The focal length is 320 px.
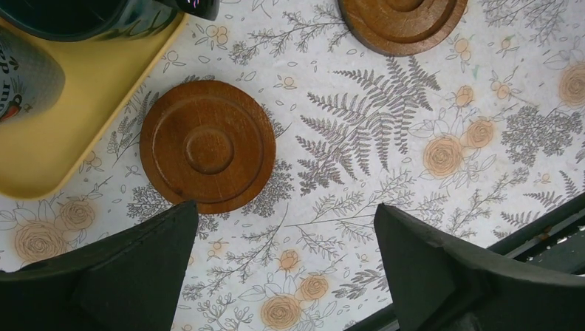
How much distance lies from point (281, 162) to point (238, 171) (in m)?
0.04

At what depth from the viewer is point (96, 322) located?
2.82 inches

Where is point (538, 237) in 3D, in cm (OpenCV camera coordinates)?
(25.9, 7.6, 33.0)

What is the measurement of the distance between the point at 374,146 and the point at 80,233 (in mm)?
267

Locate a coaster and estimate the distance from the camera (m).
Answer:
(207, 146), 0.262 m

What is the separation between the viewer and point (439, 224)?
12.24 inches

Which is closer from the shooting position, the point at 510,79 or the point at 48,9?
the point at 48,9

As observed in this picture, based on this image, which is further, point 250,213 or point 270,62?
point 250,213

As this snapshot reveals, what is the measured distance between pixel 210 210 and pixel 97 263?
0.20 m

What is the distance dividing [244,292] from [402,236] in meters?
0.22

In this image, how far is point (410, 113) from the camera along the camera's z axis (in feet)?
0.94

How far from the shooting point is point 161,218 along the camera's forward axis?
115mm

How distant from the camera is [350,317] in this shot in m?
0.32

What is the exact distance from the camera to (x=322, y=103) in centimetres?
27.4

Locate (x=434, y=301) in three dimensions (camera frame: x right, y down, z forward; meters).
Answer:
(0.041, 0.039, 0.090)

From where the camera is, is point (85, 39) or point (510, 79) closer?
point (85, 39)

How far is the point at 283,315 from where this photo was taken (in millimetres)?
307

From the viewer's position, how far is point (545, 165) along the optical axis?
0.31 m
